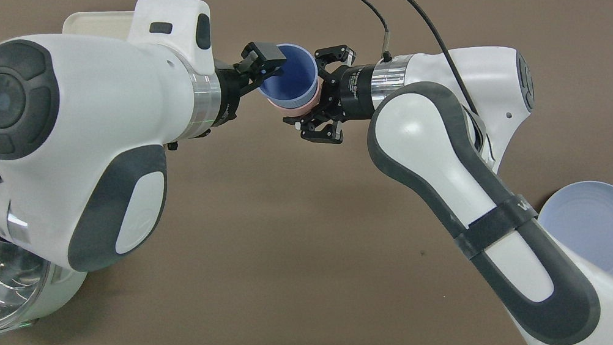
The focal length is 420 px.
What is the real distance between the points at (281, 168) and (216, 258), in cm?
22.0
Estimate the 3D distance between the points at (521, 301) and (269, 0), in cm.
77.7
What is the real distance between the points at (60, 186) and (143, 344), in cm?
68.2
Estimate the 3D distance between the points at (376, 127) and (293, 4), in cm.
58.3
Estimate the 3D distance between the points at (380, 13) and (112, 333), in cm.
83.5
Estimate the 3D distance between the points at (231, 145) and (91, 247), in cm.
57.0
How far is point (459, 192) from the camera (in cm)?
35.3
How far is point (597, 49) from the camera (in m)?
0.88
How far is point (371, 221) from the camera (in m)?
0.84
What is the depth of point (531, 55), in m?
0.88
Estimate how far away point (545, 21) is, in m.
0.89
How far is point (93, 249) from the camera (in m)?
0.30
